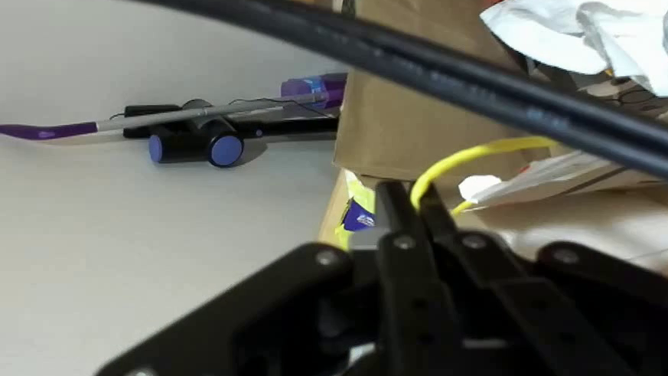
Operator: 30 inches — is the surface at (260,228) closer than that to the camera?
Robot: No.
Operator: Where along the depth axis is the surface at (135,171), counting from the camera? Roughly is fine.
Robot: Approximately 49 inches.
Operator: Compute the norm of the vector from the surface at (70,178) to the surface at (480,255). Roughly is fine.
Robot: Approximately 47 inches.
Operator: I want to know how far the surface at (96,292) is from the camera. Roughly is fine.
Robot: Approximately 36 inches.
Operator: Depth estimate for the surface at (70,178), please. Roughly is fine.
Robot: Approximately 45 inches.
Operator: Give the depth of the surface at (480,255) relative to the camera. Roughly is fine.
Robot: Approximately 5 inches.
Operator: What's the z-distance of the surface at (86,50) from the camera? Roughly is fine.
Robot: Approximately 48 inches.
